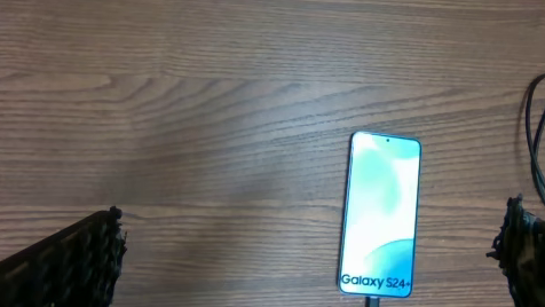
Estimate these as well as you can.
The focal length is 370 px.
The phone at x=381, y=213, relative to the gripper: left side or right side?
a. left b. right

b. right

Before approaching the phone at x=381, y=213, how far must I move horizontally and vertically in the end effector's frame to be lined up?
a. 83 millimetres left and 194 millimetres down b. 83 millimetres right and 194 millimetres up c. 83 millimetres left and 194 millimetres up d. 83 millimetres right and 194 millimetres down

d. 83 millimetres right and 194 millimetres down

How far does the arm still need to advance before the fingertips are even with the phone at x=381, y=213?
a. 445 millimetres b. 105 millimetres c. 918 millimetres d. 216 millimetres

d. 216 millimetres

